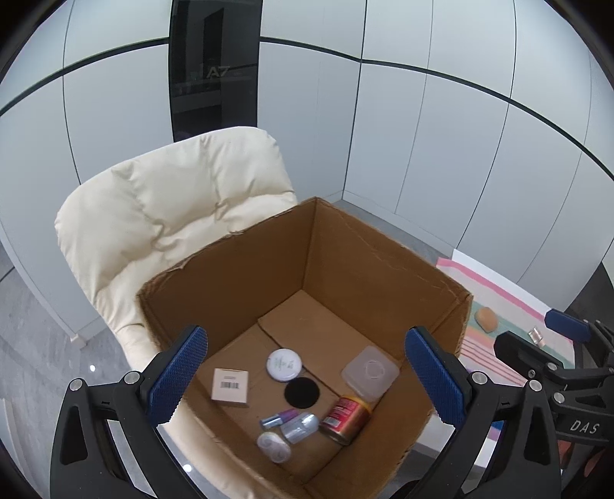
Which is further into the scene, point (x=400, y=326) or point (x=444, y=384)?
Point (x=400, y=326).
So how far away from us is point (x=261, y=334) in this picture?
Around 40.9 cm.
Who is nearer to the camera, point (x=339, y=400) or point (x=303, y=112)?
Point (x=339, y=400).
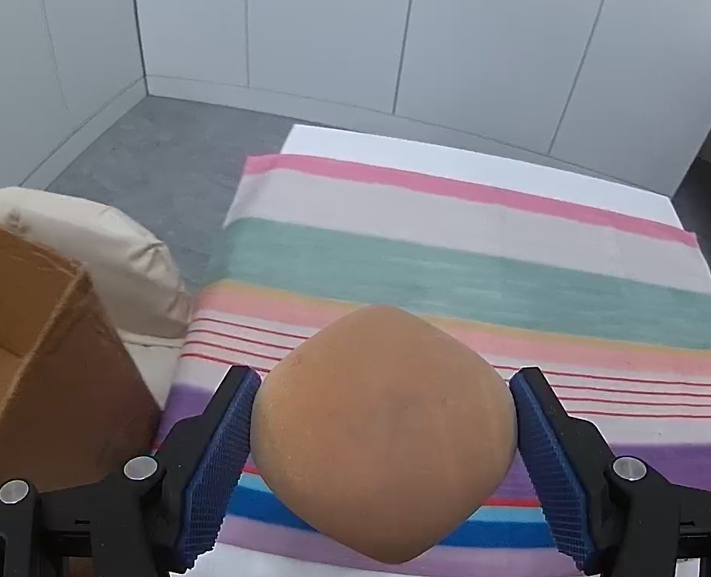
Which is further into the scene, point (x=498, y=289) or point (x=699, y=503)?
Point (x=498, y=289).
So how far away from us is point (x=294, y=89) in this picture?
Around 131.0 cm.
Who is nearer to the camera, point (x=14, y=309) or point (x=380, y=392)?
Point (x=380, y=392).
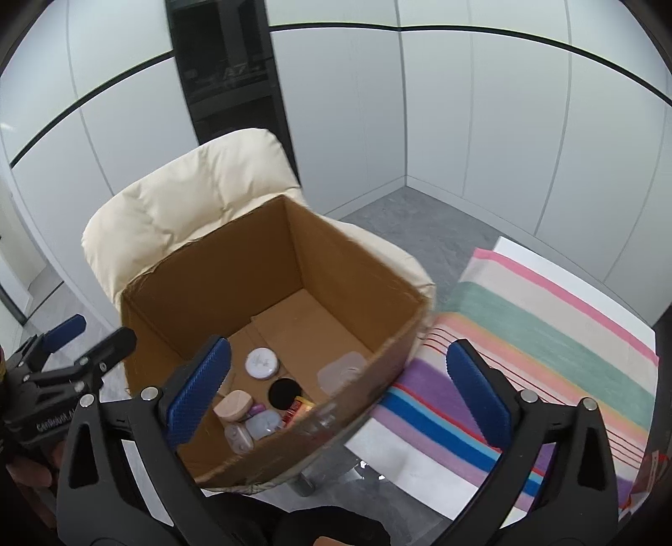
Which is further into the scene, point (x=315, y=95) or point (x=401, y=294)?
Point (x=315, y=95).
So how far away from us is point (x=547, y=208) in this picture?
Around 89.1 cm.
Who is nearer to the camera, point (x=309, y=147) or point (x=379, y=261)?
Point (x=379, y=261).
